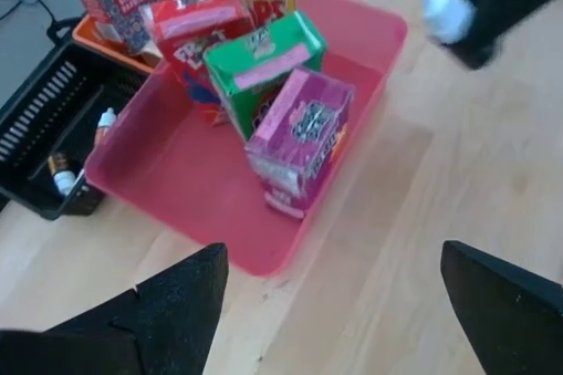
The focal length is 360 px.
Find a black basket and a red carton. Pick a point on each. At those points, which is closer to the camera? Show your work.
Black basket: pixel (81, 83), depth ≈ 37.1 cm
Red carton: pixel (197, 20), depth ≈ 25.1 cm
Compare the depths: 25.1 < 37.1
Closer to the camera: red carton
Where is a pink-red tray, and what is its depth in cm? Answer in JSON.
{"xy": [167, 164], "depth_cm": 35.7}
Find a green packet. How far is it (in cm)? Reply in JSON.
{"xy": [250, 62], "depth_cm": 24.0}
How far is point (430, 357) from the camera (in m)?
0.28
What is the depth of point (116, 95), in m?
0.39
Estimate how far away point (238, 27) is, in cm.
26.4
